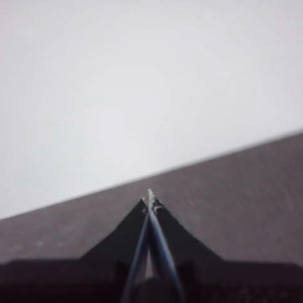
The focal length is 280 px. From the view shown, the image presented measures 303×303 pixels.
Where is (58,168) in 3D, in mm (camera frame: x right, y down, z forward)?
(-295, 56, 909)

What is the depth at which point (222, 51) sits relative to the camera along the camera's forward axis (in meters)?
0.73

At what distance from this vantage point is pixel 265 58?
0.72 meters

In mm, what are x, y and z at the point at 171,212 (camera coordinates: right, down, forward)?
(46, 142, 664)

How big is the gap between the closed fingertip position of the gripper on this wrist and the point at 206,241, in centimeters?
44.7

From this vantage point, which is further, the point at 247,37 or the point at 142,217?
the point at 247,37

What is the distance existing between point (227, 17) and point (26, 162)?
28.37 inches

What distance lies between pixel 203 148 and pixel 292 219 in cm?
36.0

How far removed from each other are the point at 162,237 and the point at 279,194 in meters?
0.56

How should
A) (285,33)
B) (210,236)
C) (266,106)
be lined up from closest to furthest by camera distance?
(210,236), (285,33), (266,106)

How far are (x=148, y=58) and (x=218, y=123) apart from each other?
10.34 inches

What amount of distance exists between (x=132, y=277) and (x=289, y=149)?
0.73 meters

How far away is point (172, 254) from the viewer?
83 mm

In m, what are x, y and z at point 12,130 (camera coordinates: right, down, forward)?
(-0.425, -0.065, 0.869)

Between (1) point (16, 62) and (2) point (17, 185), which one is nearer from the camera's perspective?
(1) point (16, 62)

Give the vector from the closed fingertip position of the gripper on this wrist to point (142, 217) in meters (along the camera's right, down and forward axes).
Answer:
(-0.002, 0.000, -0.026)

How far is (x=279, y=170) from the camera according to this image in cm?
65.6

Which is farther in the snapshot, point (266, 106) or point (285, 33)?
point (266, 106)

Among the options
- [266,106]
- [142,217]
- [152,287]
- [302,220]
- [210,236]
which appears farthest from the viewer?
[266,106]

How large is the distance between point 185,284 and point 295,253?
1.514 feet

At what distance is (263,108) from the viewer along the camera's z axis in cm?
77.3

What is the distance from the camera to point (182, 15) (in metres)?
0.70

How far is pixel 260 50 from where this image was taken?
28.25 inches

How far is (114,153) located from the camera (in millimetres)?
868

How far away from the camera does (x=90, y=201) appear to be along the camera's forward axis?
0.87 m

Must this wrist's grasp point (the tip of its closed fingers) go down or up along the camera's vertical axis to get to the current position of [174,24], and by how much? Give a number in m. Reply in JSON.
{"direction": "up", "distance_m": 0.342}

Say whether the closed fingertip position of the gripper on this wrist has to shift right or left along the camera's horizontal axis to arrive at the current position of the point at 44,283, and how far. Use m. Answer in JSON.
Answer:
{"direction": "left", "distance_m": 0.019}
